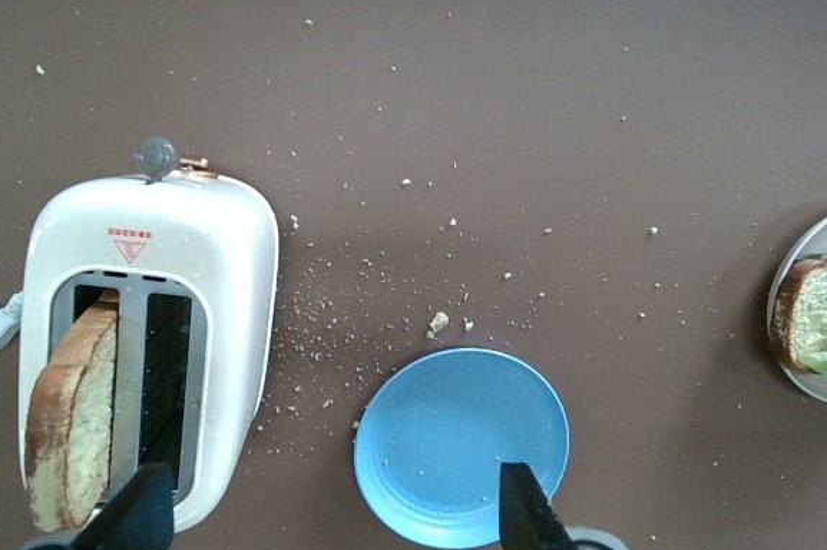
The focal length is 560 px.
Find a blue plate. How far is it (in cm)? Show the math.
Position in the image: (465, 410)
Edge pixels: (377, 513), (542, 378)
Apparent size = √((542 - 377)² + (513 - 378)²) = 213 px
True size ≈ 19.6 cm
Distance from the camera = focal length × true size / apparent size = 560 × 19.6 / 213 = 51.5 cm
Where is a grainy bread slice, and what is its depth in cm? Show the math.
Position in the image: (68, 434)
Edge pixels: (63, 527), (74, 322)
Apparent size = √((74 - 63)² + (527 - 322)²) = 205 px
True size ≈ 10.3 cm
Distance from the camera = focal length × true size / apparent size = 560 × 10.3 / 205 = 28.1 cm
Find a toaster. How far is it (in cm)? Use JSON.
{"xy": [175, 237], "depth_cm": 31.0}
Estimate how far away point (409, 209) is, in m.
0.482
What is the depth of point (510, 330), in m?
0.509
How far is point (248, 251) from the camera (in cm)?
33.8
